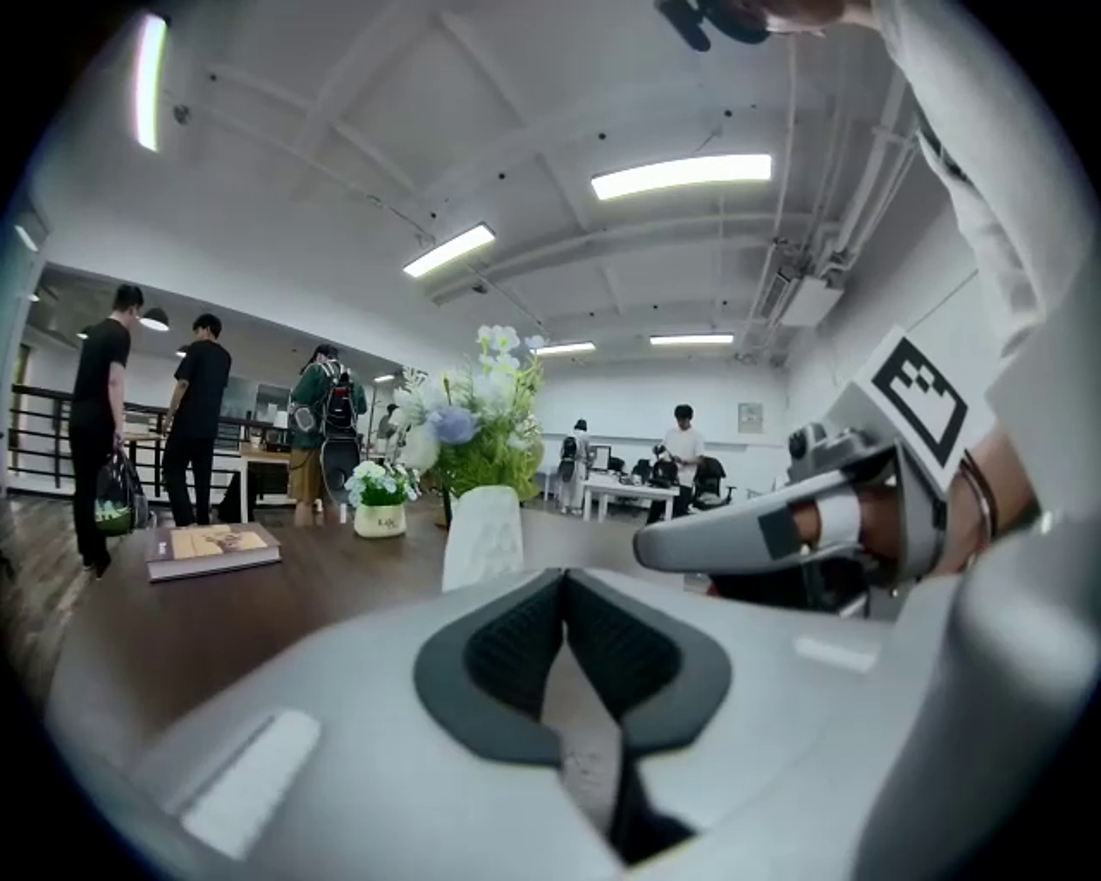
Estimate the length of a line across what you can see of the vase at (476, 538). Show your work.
True span ≈ 6.1 cm
Edge pixels: (448, 538), (522, 538)
Span in pixels = 522 - 448 = 74 px
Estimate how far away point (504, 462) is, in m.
0.211
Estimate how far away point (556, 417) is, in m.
5.633
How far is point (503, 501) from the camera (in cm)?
20.2
